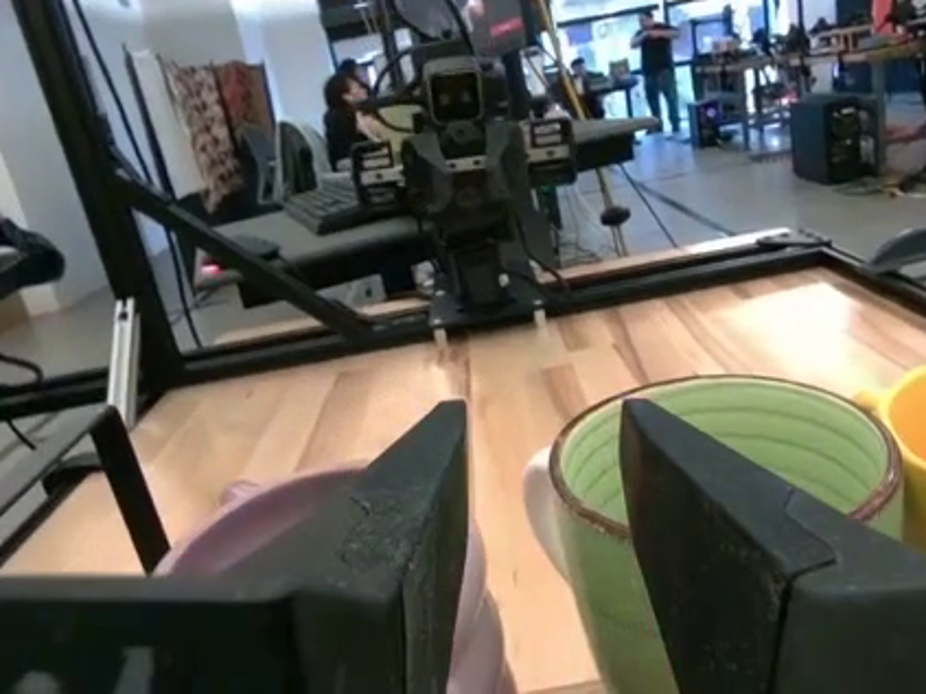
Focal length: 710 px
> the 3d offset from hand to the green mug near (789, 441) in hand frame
Right 7.5 centimetres, down 5.0 centimetres and forward 7.8 centimetres
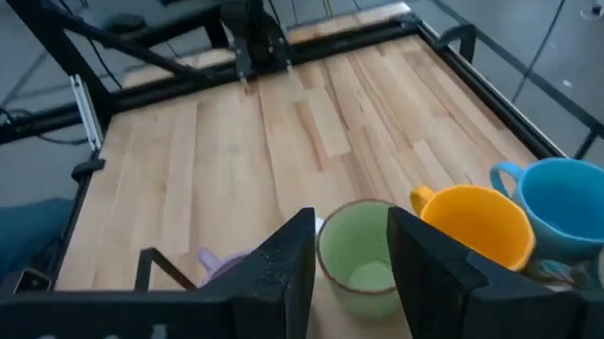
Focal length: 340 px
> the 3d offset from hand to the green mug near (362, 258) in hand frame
Right 3.2 centimetres, down 17.2 centimetres and forward 21.2 centimetres
